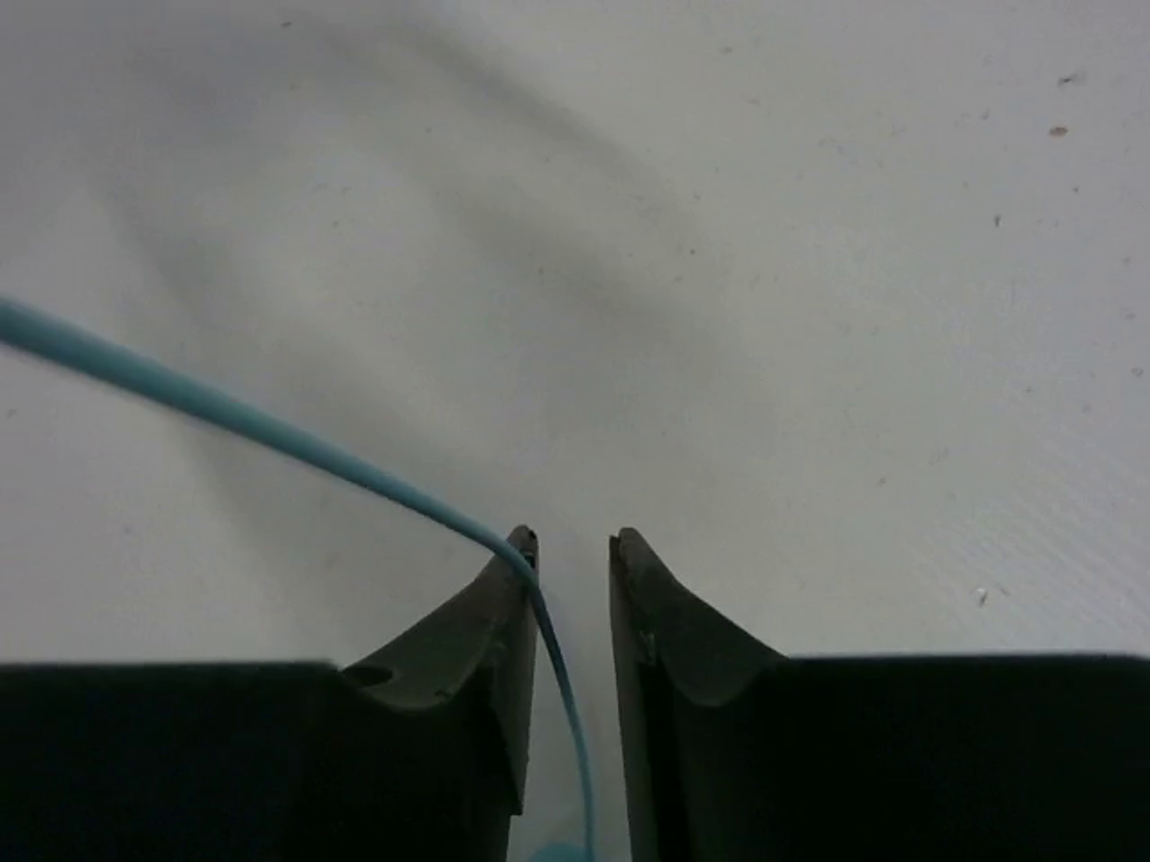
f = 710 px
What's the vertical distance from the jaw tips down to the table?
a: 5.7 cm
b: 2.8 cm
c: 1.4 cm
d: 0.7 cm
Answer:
a
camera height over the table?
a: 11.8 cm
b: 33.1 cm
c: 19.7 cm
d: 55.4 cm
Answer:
c
